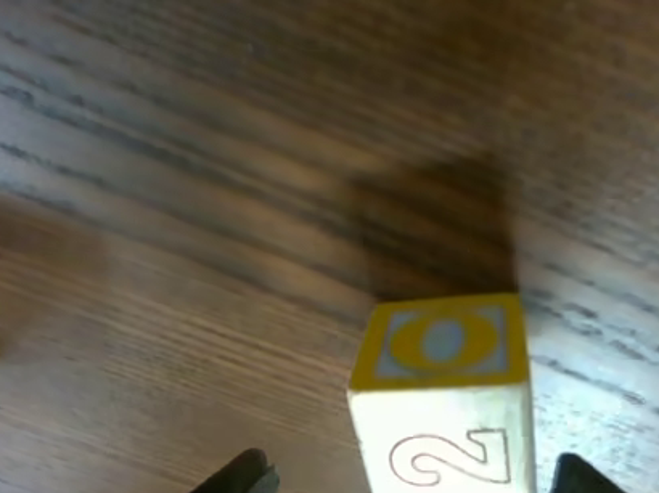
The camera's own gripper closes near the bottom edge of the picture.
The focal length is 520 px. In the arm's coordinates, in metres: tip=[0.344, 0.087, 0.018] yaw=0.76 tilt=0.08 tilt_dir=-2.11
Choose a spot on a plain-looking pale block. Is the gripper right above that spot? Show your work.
Plain-looking pale block: at (439, 386)
Where the gripper would land: (407, 478)
Offset right in the image ≈ 0.005 m
Offset up in the image ≈ 0.023 m
Image right, in the arm's axes = (cos(yaw), sin(yaw)) = (cos(0.76), sin(0.76)) = (0.725, 0.689)
Image up, in the arm's axes = (-sin(yaw), cos(yaw)) = (-0.689, 0.725)
Move = offset right × image right + offset up × image up = 0.005 × (0.725, 0.689) + 0.023 × (-0.689, 0.725) = (-0.012, 0.020) m
Goal = tip + move = (0.344, 0.087) + (-0.012, 0.020) = (0.332, 0.107) m
Distance to move = √((-0.012)² + 0.020²) = 0.023 m
Lined up (within 0.02 m)? 0.023 ≥ 0.02, so no
